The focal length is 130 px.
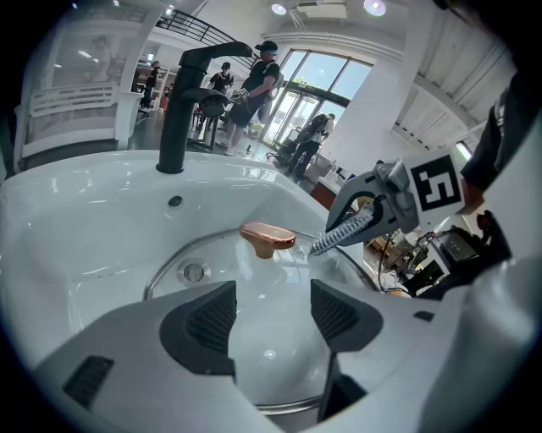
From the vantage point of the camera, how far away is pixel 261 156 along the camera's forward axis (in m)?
2.841

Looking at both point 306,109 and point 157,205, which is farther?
point 306,109

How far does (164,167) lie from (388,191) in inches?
13.07

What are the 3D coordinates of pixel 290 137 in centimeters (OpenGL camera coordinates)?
(50.1, 202.5, -290.2)

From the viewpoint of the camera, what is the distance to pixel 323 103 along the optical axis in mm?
2914

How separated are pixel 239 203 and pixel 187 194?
0.387ft

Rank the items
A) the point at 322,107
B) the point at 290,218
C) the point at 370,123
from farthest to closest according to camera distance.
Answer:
the point at 322,107, the point at 370,123, the point at 290,218

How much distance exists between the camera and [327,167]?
287.6 centimetres

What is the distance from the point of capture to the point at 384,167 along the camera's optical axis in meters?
0.126

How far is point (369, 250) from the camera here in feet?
6.999

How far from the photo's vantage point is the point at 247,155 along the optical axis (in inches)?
98.44

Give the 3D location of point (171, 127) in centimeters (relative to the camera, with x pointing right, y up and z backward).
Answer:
(-14.0, 12.6, -12.9)

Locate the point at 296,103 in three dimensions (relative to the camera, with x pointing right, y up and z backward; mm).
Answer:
(861, 3816, -3385)

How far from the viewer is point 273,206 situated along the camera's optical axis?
339mm

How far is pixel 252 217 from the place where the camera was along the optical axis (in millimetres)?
340

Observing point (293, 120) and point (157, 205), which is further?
point (293, 120)

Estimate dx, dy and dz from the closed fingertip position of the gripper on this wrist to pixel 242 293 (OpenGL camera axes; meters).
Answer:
(-0.061, -0.090, -0.104)

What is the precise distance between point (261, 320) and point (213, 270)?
128mm

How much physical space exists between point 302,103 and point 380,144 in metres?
2.756

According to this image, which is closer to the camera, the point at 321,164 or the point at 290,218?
the point at 290,218

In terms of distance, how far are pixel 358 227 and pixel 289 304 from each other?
0.200 meters

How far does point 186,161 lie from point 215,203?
10.3 cm

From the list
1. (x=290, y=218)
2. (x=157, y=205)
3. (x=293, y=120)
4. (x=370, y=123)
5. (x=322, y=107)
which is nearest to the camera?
(x=157, y=205)

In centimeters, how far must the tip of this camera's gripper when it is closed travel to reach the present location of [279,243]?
3.4

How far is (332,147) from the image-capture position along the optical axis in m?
2.937

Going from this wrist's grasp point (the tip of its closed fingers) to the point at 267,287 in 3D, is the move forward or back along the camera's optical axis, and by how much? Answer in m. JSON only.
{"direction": "forward", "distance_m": 0.131}

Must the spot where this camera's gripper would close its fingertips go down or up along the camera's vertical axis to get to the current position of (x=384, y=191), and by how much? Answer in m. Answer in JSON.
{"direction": "up", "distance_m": 0.088}
